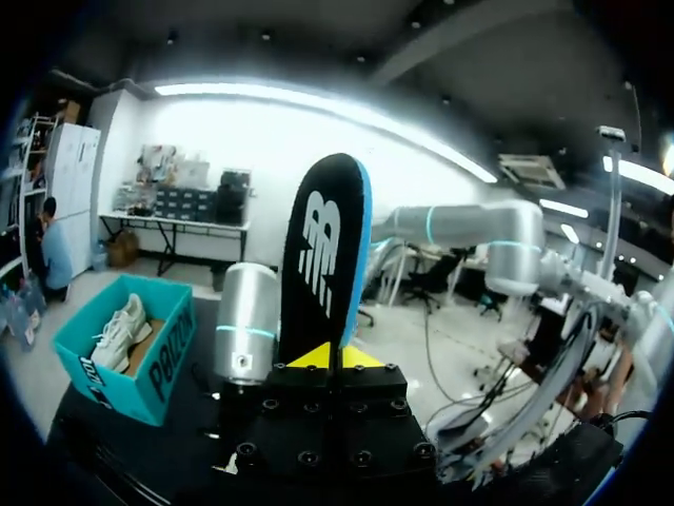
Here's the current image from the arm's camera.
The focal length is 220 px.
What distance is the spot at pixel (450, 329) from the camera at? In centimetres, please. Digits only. 259.8
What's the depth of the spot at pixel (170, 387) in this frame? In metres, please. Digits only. 0.338
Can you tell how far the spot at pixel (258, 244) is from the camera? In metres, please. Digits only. 2.919
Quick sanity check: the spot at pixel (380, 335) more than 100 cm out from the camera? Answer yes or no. yes
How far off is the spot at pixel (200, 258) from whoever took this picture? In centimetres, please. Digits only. 274.1
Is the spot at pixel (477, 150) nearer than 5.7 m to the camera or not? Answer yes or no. yes
